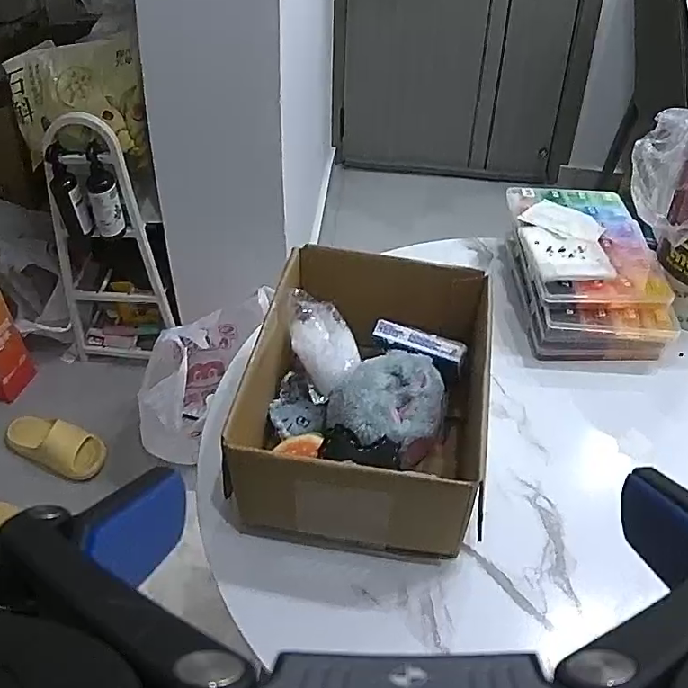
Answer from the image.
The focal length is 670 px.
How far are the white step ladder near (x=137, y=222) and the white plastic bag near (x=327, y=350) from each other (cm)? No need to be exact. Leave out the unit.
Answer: 89
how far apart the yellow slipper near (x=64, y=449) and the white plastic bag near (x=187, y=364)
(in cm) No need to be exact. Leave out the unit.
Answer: 39
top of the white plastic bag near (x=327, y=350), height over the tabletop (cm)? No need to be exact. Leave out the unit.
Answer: 9
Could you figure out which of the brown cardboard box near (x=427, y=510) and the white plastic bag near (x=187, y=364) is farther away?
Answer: white plastic bag
